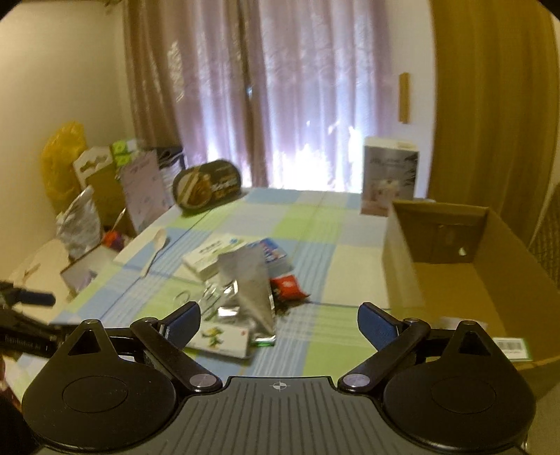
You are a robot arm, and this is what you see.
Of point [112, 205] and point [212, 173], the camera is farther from point [112, 205].
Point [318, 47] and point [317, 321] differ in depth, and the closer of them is point [317, 321].
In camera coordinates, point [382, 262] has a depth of 48.3 centimetres.
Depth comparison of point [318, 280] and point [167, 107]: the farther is point [167, 107].
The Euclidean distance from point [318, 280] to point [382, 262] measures 13.6 centimetres.
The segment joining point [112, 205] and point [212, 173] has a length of 80.2 centimetres.
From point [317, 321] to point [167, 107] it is 184.8 centimetres.
